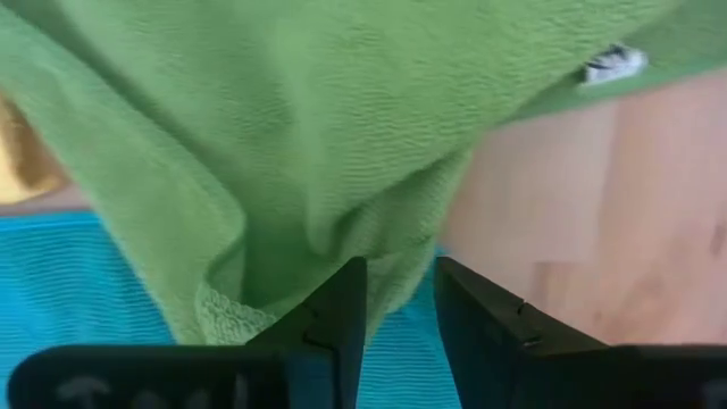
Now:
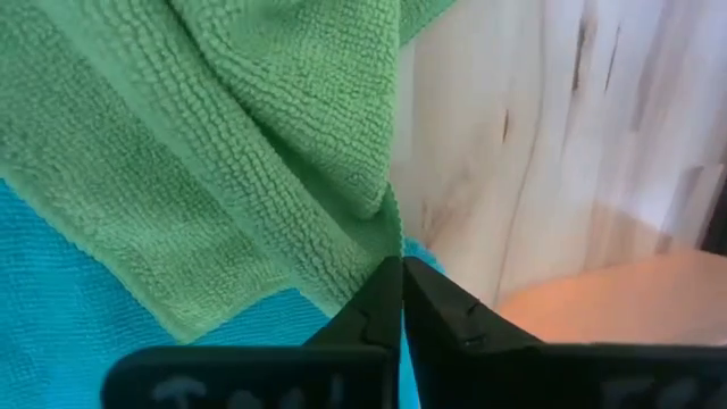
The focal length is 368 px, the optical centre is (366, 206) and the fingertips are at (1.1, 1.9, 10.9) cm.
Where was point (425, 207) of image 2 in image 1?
[599, 314]
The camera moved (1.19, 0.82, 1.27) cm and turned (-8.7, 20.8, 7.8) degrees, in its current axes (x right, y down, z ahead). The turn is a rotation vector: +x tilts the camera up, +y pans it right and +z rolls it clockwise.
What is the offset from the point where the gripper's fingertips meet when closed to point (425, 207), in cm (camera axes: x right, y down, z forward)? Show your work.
In image 1: (599, 314)
Lens distortion: small, but the parallax is too slight for a reliable depth
Depth by eye ≈ 15.1 cm
Right of the camera = (x − centre x) × depth / focal length = (425 − 366) × 15.1 / 368 = 2.4 cm
Down from the camera = (y − centre y) × depth / focal length = (207 − 206) × 15.1 / 368 = 0.0 cm
Offset = (right, down, depth) − fingertips = (2.4, 0.0, 15.1) − (1.1, 1.9, 10.9) = (1.3, -1.9, 4.2) cm
Would the fingertips close on that exact spot? no
